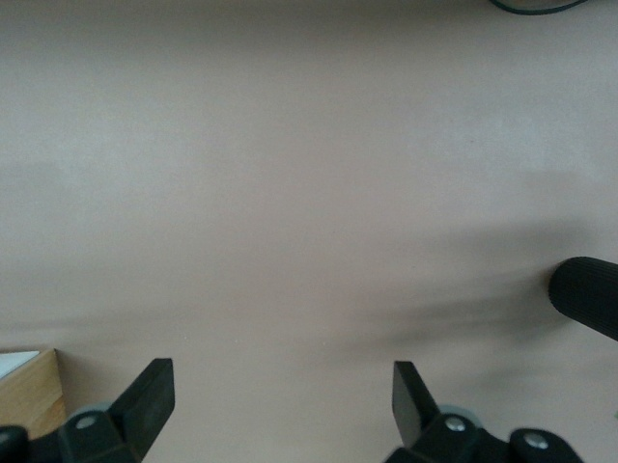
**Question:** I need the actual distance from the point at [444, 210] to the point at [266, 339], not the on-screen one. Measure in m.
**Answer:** approx 0.326 m

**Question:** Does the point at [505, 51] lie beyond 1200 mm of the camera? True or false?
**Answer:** false

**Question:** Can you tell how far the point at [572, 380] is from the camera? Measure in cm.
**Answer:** 58.8 cm.

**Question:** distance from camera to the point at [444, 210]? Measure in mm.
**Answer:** I'd estimate 544 mm.

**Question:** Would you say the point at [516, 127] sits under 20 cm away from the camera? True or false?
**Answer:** false

